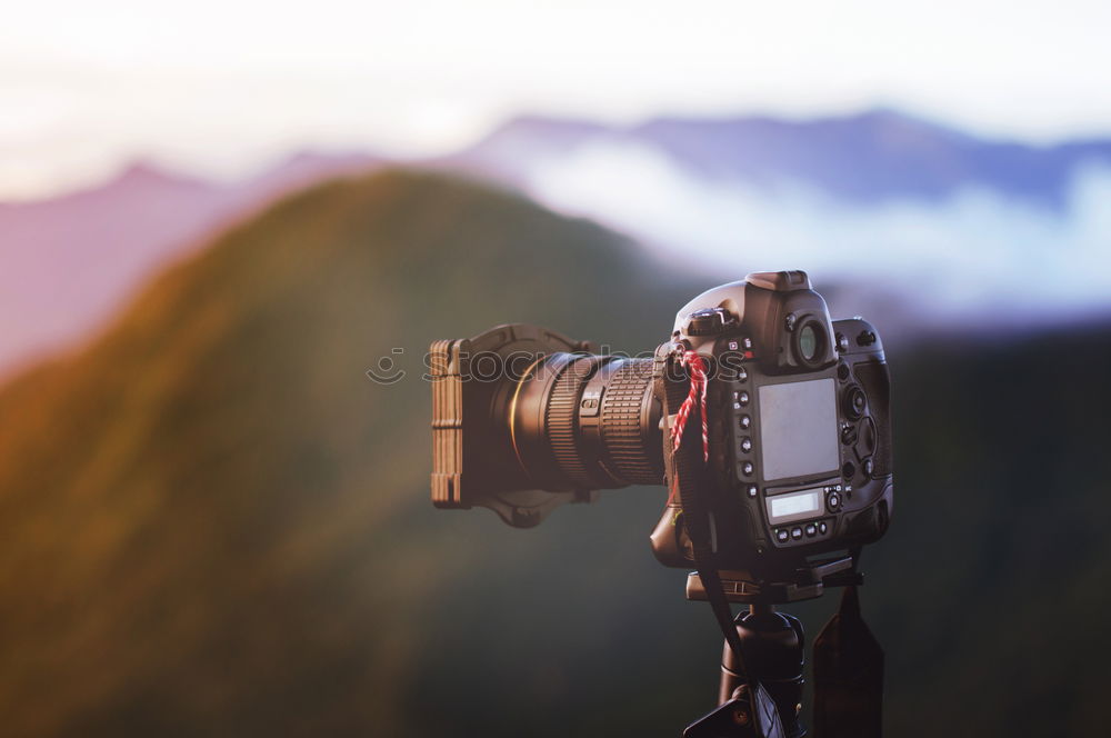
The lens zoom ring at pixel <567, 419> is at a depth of 1.061 m.
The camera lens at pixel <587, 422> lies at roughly 1.045 m from the camera.
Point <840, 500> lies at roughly 0.953 m from the camera.
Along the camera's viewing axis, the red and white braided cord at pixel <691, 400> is 0.913 m out.
